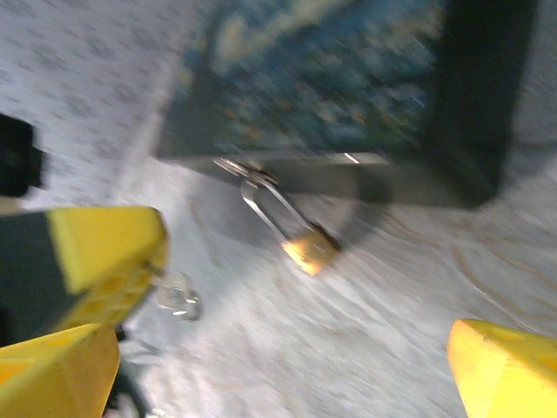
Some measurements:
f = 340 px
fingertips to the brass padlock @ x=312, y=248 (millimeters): 127
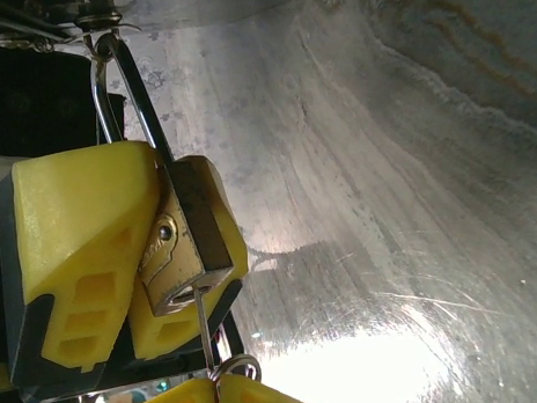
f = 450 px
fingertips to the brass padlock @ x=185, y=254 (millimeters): 31
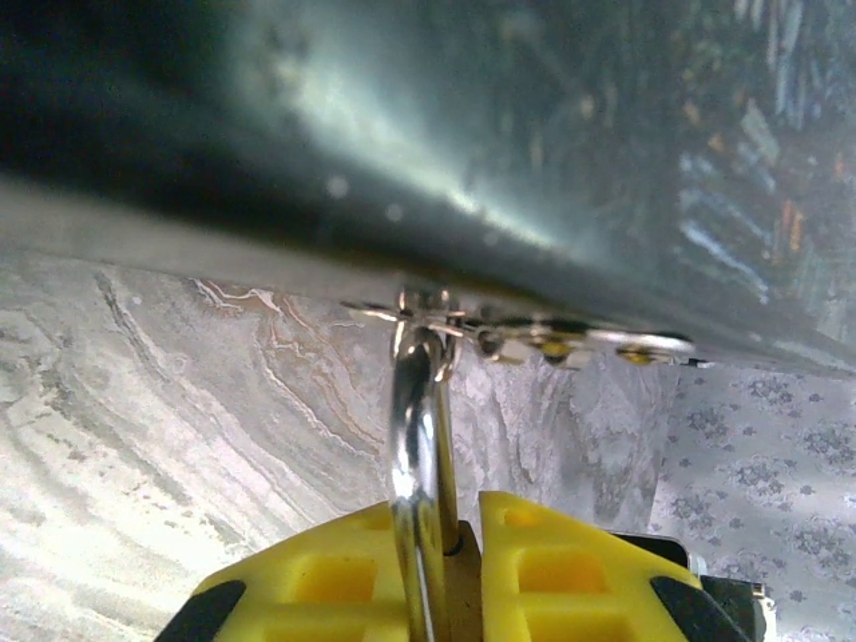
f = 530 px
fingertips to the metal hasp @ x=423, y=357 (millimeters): 45
